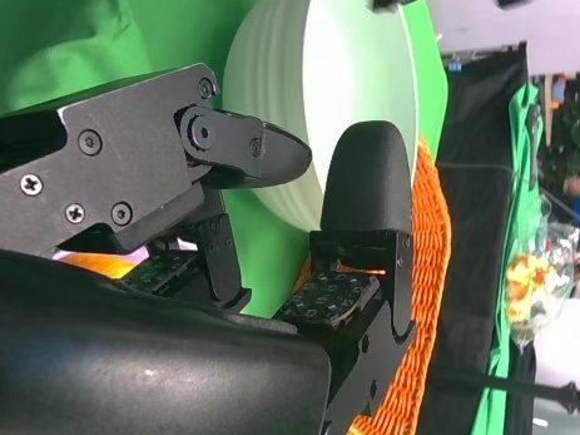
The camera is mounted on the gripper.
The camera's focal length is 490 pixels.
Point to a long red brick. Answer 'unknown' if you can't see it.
unknown
